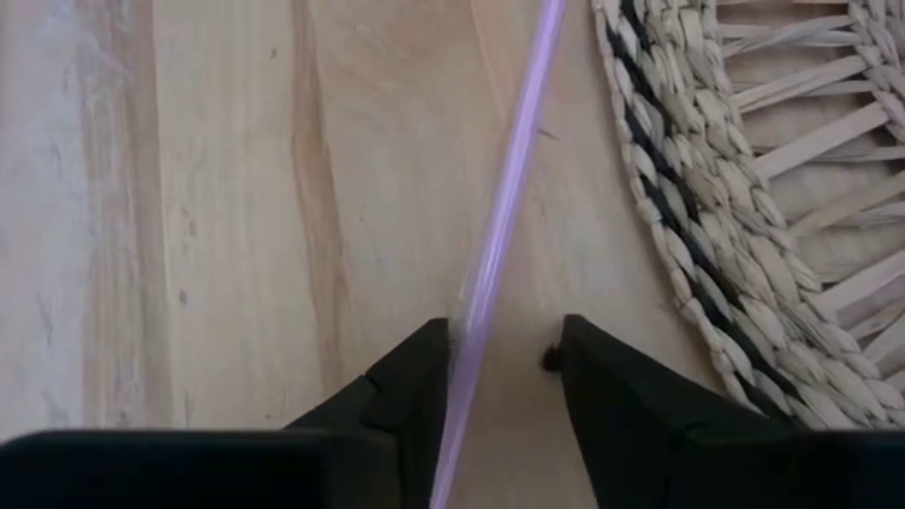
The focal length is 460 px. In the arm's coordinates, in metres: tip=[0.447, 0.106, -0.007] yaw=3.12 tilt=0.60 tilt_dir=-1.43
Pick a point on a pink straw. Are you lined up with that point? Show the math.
Pink straw: pixel (498, 242)
Going straight down, the gripper lands at: (499, 335)
Offset right in the picture: about 0.000 m
Offset up in the picture: about 0.024 m
Picture right, in the arm's axes = (cos(yaw), sin(yaw)) = (cos(3.12), sin(3.12)) = (-1.000, 0.022)
Picture up, in the arm's axes = (-sin(yaw), cos(yaw)) = (-0.022, -1.000)
Move = offset right * picture right + offset up * picture up = 0.000 * (-1.000, 0.022) + 0.024 * (-0.022, -1.000) = (-0.001, -0.024) m
New position = tip + move = (0.447, 0.106) + (-0.001, -0.024) = (0.446, 0.082) m
Length of the move = sqrt((-0.001)^2 + (-0.024)^2) = 0.024 m
Lined up (within 0.02 m)? 0.024 >= 0.02, so no
